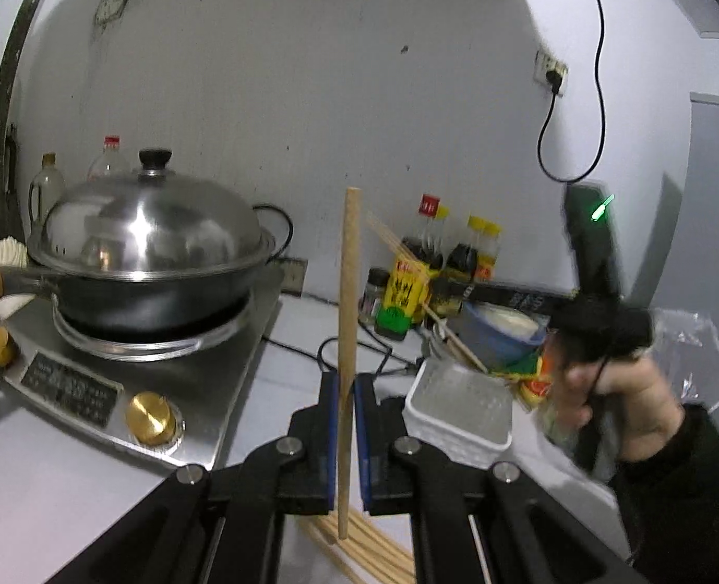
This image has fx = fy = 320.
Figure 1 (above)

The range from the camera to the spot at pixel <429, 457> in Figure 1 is 7.4 centimeters.
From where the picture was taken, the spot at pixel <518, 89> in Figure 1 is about 52.3 centimeters away.
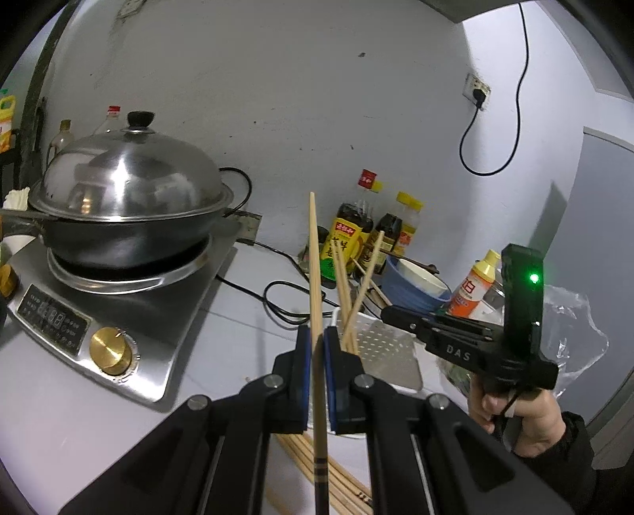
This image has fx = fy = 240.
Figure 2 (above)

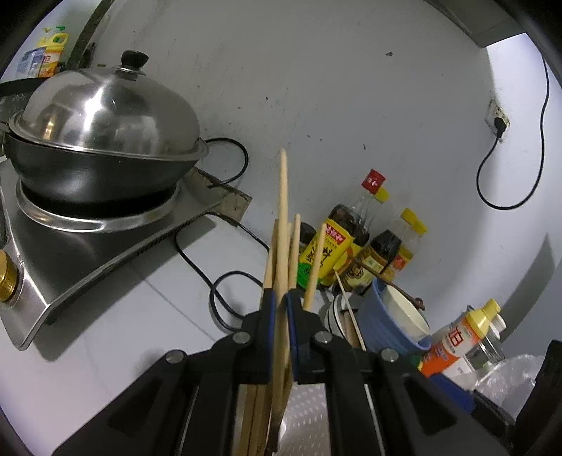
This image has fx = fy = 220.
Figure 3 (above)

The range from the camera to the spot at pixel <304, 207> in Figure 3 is 47.1 centimeters.
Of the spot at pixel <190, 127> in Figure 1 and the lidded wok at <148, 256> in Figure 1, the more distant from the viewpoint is the spot at pixel <190, 127> in Figure 1.
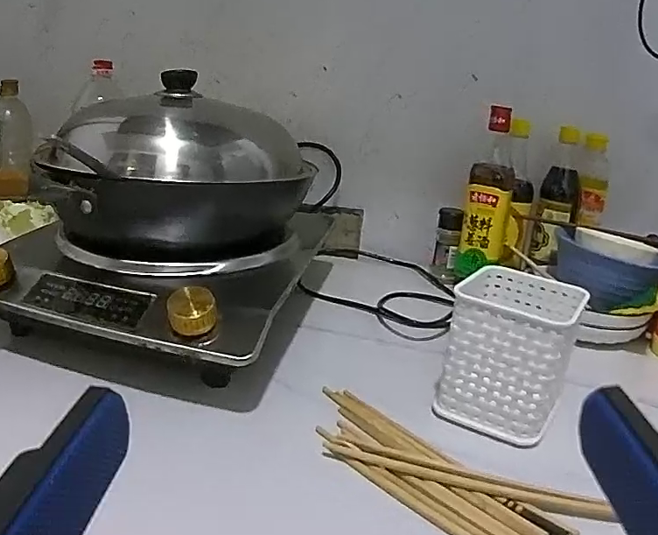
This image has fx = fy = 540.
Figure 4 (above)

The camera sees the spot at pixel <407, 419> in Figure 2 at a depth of 6.2 centimeters.
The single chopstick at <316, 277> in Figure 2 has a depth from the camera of 16.5 centimeters.
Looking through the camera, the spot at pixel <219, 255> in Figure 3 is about 38.7 centimeters away.
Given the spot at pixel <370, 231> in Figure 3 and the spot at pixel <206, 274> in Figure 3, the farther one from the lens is the spot at pixel <370, 231> in Figure 3.
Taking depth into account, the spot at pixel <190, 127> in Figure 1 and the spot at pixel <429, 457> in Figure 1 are 66.5 centimeters apart.
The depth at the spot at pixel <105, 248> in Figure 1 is 21.6 centimeters.
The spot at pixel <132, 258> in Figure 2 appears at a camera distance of 20.4 centimeters.
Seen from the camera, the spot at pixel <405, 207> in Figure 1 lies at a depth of 61.8 centimeters.
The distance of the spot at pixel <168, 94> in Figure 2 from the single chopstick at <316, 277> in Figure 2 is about 59.1 centimeters.
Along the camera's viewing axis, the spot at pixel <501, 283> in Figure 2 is 40.0 centimeters out.
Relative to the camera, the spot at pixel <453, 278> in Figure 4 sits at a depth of 76.6 centimeters.
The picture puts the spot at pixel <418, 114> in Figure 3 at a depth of 33.7 centimeters.
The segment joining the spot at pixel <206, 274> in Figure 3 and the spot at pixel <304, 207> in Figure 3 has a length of 25.7 centimeters.
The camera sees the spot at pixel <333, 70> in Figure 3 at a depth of 33.9 centimeters.
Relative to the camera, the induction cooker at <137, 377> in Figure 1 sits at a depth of 23.8 centimeters.
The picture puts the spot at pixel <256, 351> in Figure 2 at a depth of 32.5 centimeters.
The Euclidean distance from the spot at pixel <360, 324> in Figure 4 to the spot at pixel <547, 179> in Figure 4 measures 36.4 centimeters.
